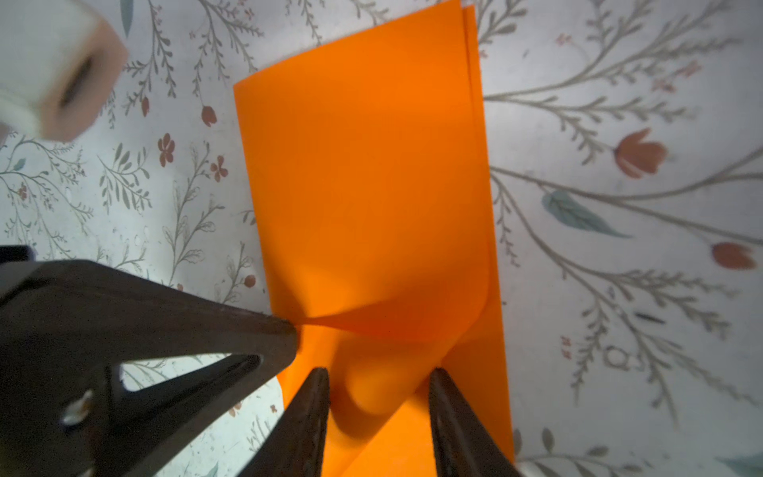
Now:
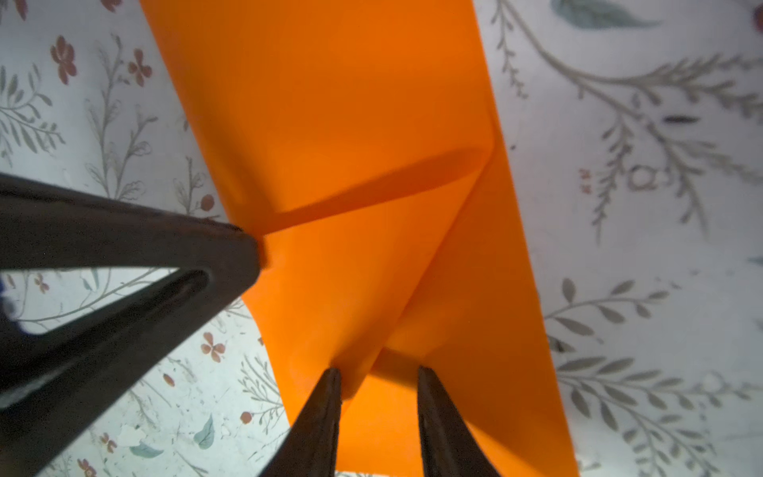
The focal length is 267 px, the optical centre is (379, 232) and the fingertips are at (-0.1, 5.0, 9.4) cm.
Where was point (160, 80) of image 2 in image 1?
[232, 181]
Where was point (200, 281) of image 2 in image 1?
[252, 361]
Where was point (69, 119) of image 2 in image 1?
[159, 191]
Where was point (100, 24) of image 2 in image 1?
[197, 132]
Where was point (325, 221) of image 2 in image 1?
[343, 331]
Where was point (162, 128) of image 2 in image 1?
[227, 216]
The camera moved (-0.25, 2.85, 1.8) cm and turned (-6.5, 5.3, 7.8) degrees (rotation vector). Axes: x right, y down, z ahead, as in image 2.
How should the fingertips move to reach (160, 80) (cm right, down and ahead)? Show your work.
Match in image 1: (232, 181)
Lens distortion: small
Without the rotation = (232, 181) rotated by (6.5, -5.3, -7.8) degrees = (185, 169)
Disparity in y = 169 - 80 = 89 px
Pixels from centre = 169 - 232 = -63 px
Depth = (focal length * move down - pixels from centre * move ahead) / disparity = (267 * 2.85 - (-63) * 1.8) / 89 = (760.95 - (-113.4)) / 89 = 874.35 / 89 = 9.8 cm
Right of the camera ≈ -8.1 cm
Down from the camera ≈ -5.3 cm
From the fingertips = (right, down, depth) - fingertips = (-8.1, -5.3, 9.8) - (-0.1, 5.0, 9.4) = (-8.0, -10.3, 0.4) cm
Would closing now pinch that exact spot? no
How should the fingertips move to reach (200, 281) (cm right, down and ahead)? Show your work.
Match in image 1: (252, 361)
Lens distortion: small, but non-square pixels can throw off triangulation
Depth by eye ≈ 8.0 cm
Right of the camera = (x - centre x) * depth / focal length = (200 - 379) * 8.0 / 267 = -5.4 cm
Down from the camera = (y - centre y) * depth / focal length = (281 - 232) * 8.0 / 267 = 1.5 cm
From the fingertips = (right, down, depth) - fingertips = (-5.4, 1.5, 8.0) - (-0.1, 5.0, 9.4) = (-5.3, -3.5, -1.4) cm
Would closing now pinch that exact spot? no
